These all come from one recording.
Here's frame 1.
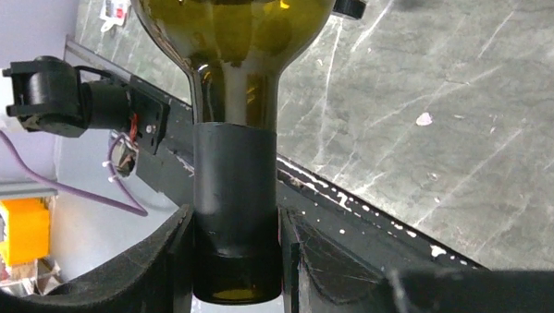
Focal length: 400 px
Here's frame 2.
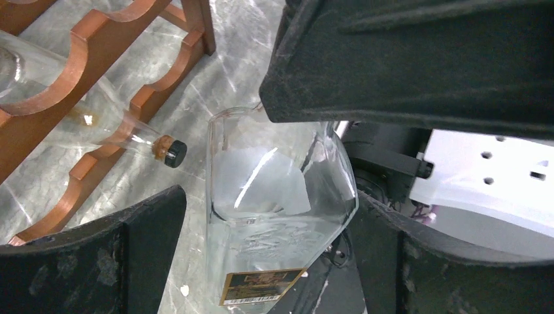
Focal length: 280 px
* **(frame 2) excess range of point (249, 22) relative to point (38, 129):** 195 millimeters.
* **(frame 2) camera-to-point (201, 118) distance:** 355 millimeters.
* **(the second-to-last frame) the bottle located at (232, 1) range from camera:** 117 millimeters.
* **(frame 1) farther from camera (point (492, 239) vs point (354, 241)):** Point (354, 241).
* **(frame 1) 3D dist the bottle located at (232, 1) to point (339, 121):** 219 millimeters.
